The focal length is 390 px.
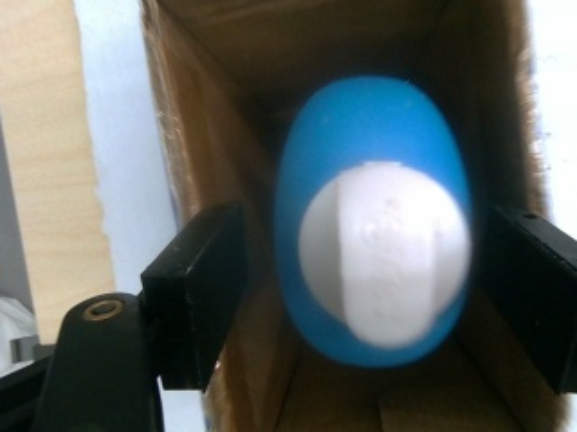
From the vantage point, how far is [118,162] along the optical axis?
0.992 feet

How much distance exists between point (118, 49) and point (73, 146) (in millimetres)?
82

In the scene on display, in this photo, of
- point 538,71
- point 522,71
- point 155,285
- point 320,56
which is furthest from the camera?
point 538,71

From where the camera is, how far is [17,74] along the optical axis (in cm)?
32.6

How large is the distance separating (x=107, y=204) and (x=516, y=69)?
28.8cm

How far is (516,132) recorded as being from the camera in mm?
99

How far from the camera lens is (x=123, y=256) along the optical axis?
1.006 feet

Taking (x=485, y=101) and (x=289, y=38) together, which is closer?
(x=485, y=101)

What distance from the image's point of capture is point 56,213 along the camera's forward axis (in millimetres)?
321

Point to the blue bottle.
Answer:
(374, 238)

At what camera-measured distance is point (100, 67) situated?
0.30 m

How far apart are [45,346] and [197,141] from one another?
0.965ft

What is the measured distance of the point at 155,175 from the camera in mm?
296

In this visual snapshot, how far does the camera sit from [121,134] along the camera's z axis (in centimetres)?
30.0

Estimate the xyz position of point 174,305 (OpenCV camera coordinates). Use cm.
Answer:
(-2.0, 1.6, 7.0)

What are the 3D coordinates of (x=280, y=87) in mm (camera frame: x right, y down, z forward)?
(-3, -61, 186)

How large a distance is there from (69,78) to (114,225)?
11.9 cm

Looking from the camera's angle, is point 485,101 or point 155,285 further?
point 485,101
